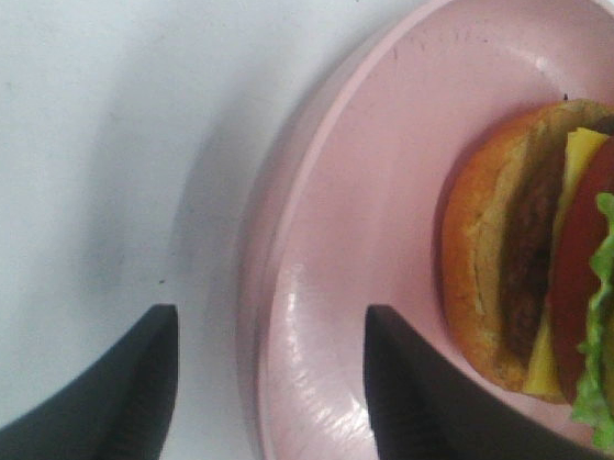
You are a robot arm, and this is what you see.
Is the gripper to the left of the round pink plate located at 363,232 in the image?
Yes
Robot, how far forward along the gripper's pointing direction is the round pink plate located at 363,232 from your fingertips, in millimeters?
63
